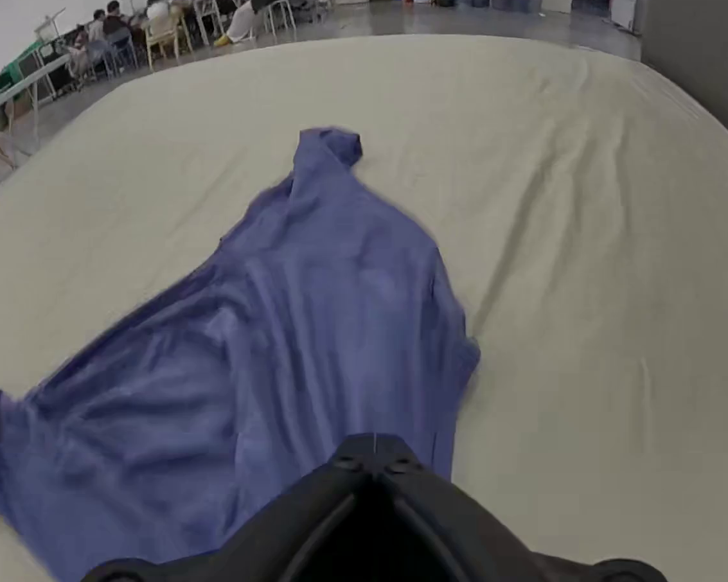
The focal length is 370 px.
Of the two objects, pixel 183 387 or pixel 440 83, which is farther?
pixel 440 83

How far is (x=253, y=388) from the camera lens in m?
0.248

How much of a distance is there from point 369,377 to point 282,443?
0.072 m

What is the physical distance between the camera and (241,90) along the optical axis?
717 millimetres

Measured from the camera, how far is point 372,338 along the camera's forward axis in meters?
0.256

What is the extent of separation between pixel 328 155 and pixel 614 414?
1.245ft

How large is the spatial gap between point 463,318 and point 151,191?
0.466 m

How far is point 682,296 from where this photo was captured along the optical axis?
0.256 m

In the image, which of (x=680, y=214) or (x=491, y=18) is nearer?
(x=680, y=214)

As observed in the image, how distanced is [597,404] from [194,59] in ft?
16.927

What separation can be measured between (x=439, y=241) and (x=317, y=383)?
0.173 m

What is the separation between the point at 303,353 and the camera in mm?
259

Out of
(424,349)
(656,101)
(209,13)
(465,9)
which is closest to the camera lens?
(424,349)

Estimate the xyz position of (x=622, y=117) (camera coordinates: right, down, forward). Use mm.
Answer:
(451, -304, 489)

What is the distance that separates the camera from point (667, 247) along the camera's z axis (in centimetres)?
29.5

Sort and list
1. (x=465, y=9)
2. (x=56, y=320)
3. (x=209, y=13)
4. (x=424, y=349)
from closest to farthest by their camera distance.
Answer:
(x=424, y=349) → (x=56, y=320) → (x=209, y=13) → (x=465, y=9)

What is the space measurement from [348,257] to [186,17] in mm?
6021

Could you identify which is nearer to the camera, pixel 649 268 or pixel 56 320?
pixel 649 268

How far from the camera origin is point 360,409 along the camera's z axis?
22.8cm

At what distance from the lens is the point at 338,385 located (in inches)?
9.48

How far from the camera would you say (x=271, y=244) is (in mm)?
334

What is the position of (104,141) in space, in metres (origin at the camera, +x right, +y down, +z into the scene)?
(-0.621, -0.354, 0.685)

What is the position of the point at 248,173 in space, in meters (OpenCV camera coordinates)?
(-0.152, -0.154, 0.451)
